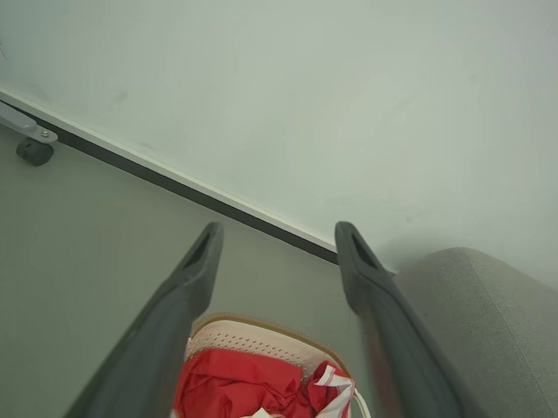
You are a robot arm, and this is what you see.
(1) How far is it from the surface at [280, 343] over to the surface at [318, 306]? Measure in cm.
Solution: Just about 27.5 cm.
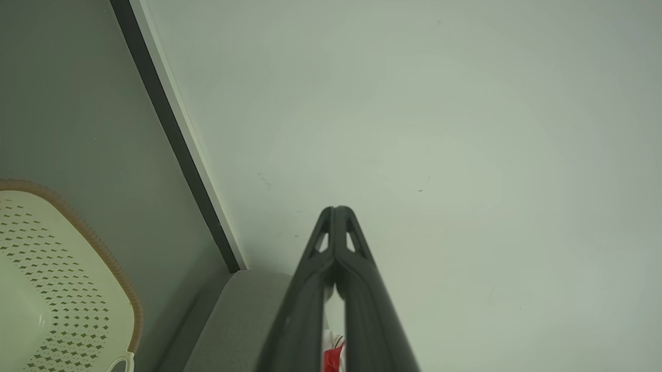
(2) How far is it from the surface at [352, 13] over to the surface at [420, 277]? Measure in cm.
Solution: Just about 65.5 cm.
